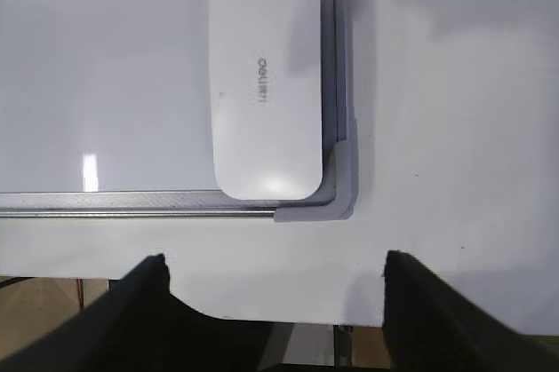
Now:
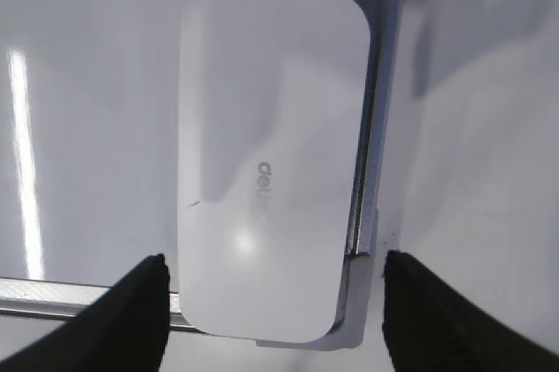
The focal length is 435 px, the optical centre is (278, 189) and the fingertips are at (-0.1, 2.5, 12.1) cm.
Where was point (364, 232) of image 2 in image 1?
[343, 122]
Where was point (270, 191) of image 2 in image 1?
[267, 78]
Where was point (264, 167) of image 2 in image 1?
[262, 62]
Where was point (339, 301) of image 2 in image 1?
[328, 176]
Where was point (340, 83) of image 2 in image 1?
out of view
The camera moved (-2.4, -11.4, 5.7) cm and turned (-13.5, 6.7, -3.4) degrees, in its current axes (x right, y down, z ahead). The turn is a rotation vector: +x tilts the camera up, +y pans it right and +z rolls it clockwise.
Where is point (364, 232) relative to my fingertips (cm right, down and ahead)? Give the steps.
In image 1: (343, 122)
Lens distortion: small
Corrected for the turn = (343, 122) rotated by (13.5, -6.7, 3.4) degrees = (301, 15)
Parallax in y = 15 - 232 = -217 px
Pixels from centre = 15 - 189 = -174 px
Depth = (focal length * move down - pixels from centre * move ahead) / parallax = (435 * (-11.4) - (-174) * 5.7) / (-217) = (-4959 - (-991.8)) / (-217) = -3967.2 / (-217) = 18.3 cm
Right of the camera = (x - centre x) * depth / focal length = (364 - 278) * 18.3 / 435 = 3.6 cm
Down from the camera = (y - centre y) * depth / focal length = (232 - 189) * 18.3 / 435 = 1.8 cm
From the fingertips = (right, down, depth) - fingertips = (3.6, 1.8, 18.3) - (-0.1, 2.5, 12.1) = (3.7, -0.7, 6.2) cm
Between the fingers? no
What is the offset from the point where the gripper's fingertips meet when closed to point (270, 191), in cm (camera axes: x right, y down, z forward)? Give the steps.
In image 1: (267, 78)
Lens distortion: small
Corrected for the turn = (267, 78) rotated by (13.5, -6.7, 3.4) degrees = (223, -44)
Parallax in y = -44 - 191 = -235 px
Pixels from centre = -44 - 189 = -233 px
Depth = (focal length * move down - pixels from centre * move ahead) / parallax = (435 * (-11.4) - (-233) * 5.7) / (-235) = (-4959 - (-1328.1)) / (-235) = -3630.9 / (-235) = 15.5 cm
Right of the camera = (x - centre x) * depth / focal length = (270 - 278) * 15.5 / 435 = -0.3 cm
Down from the camera = (y - centre y) * depth / focal length = (191 - 189) * 15.5 / 435 = 0.1 cm
From the fingertips = (right, down, depth) - fingertips = (-0.3, 0.1, 15.5) - (-0.1, 2.5, 12.1) = (-0.2, -2.4, 3.4) cm
Between the fingers? no
